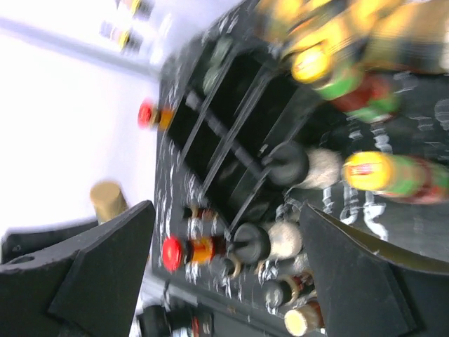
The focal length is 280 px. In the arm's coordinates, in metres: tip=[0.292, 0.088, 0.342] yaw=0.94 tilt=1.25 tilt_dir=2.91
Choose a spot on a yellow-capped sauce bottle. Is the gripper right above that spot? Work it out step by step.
Yellow-capped sauce bottle: at (409, 179)
Spot straight below the gripper: (414, 216)
Offset right in the picture ≈ 0.037 m
Offset up in the picture ≈ 0.031 m
Picture right, in the arm's axes = (cos(yaw), sin(yaw)) = (cos(0.94), sin(0.94)) = (0.590, 0.808)
Picture up, in the arm's axes = (-sin(yaw), cos(yaw)) = (-0.808, 0.590)
Move = offset right * picture right + offset up * picture up = 0.037 * (0.590, 0.808) + 0.031 * (-0.808, 0.590) = (-0.003, 0.048) m
Target = tip + move = (0.292, 0.088) + (-0.003, 0.048) = (0.289, 0.136) m
Length of the move = sqrt((-0.003)^2 + 0.048^2) = 0.048 m
Lined up (within 0.02 m)? 0.048 >= 0.02, so no
